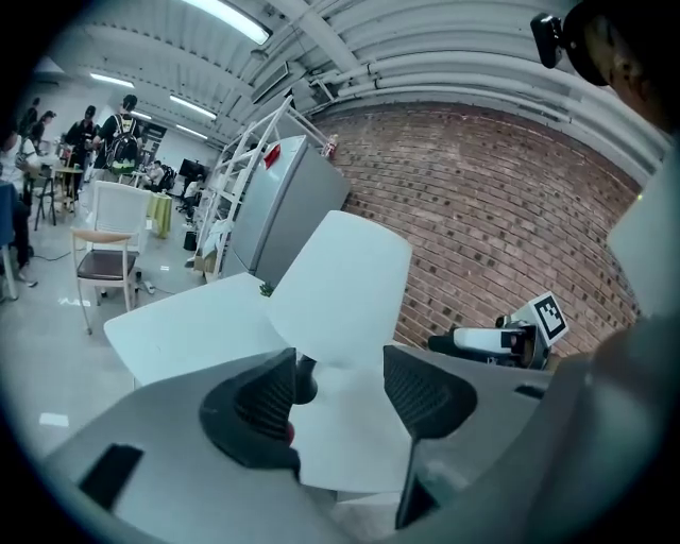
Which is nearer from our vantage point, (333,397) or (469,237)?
(333,397)

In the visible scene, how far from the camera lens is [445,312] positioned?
0.830 m

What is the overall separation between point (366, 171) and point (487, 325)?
1.418 metres

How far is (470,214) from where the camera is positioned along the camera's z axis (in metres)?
0.789

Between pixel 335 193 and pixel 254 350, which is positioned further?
pixel 335 193

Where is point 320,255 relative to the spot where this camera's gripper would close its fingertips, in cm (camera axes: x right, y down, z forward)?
(-3.5, -7.2, 9.8)

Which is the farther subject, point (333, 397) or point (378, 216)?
point (378, 216)

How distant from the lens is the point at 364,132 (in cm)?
130.1

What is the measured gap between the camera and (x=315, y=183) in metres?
0.971

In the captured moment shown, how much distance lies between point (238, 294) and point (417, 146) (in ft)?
4.972

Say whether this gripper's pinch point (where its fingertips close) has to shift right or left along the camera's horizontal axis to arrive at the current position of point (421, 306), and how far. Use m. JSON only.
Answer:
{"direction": "right", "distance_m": 0.485}

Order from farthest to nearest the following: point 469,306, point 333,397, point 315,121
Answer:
point 315,121
point 469,306
point 333,397

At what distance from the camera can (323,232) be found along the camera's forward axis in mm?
221

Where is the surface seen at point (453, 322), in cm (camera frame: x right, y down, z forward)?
(64.9, 30.5, 79.8)

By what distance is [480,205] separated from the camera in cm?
75.2

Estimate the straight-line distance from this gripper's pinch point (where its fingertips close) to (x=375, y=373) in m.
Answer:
0.453

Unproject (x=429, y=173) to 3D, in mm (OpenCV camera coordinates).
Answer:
(621, -675, 943)

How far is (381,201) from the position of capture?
1140 millimetres

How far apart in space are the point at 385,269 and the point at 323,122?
2504 mm

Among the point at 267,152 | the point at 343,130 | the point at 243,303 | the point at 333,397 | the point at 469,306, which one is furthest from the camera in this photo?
the point at 343,130

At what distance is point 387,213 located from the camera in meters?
1.106

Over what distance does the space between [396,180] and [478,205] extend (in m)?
0.598

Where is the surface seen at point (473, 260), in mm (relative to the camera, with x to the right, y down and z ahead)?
(758, -52, 769)

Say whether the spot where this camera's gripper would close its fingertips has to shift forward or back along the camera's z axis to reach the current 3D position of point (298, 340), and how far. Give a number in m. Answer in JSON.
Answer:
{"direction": "forward", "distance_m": 0.084}

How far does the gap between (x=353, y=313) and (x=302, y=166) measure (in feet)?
3.191

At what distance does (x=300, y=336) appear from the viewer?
0.193 meters

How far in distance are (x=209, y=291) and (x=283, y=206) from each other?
0.641 m
